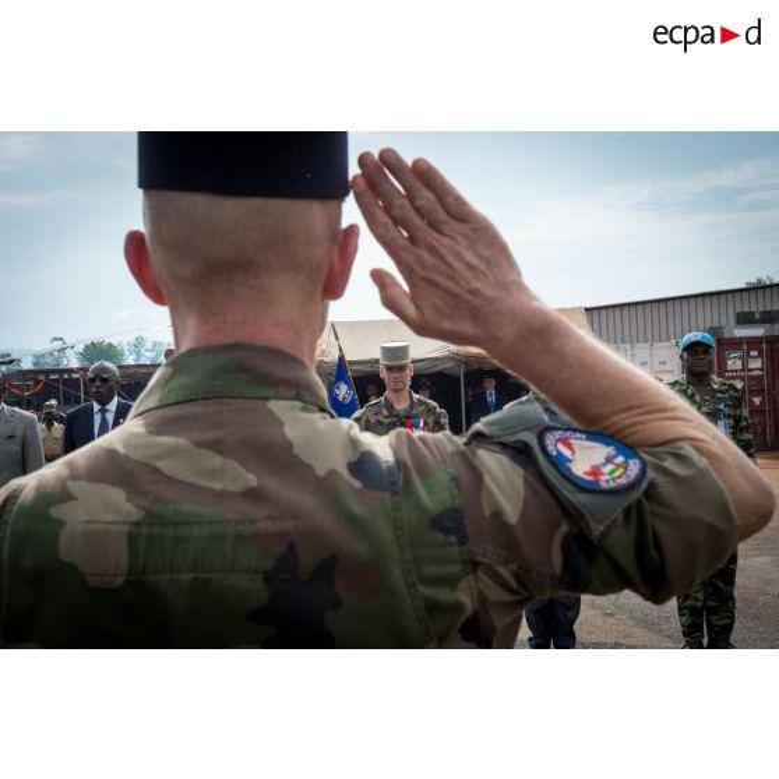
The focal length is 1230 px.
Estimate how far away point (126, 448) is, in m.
0.997
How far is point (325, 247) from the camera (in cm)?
101.9
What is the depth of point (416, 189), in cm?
102.5
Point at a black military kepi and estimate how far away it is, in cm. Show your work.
Position in the image: (245, 164)
Edges: (138, 161), (345, 166)
Size in the image = sqrt((345 - 138)**2 + (166 - 161)**2) = 207 px
Real size ~ 17.0 cm
Distance from the camera = focal length * real size / size in the image = 1230 * 17.0 / 207 = 101.0 cm
